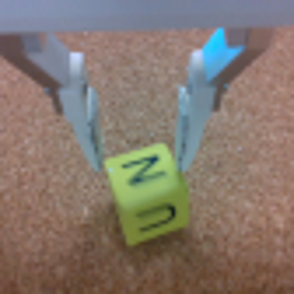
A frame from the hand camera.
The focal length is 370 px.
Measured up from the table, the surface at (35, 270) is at 0.0 cm.
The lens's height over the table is 18.9 cm.
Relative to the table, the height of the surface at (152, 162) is 4.0 cm.
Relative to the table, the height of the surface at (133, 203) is 3.6 cm.
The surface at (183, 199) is 3.1 cm above the table.
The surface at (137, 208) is 3.4 cm above the table.
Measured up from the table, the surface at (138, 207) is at 3.4 cm.
